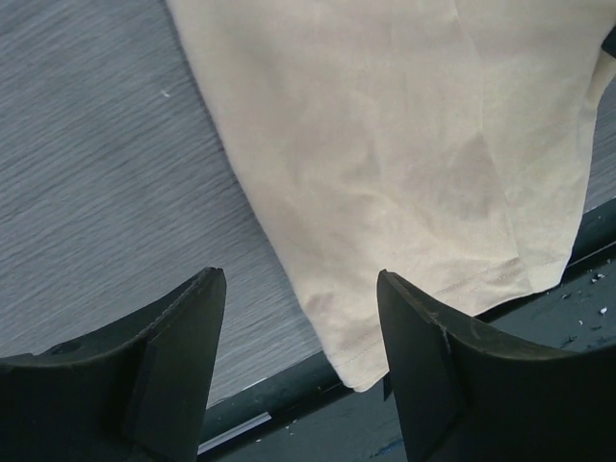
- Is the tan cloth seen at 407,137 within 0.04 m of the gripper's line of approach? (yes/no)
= no
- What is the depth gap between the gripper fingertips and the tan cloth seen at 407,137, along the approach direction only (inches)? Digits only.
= 3.4
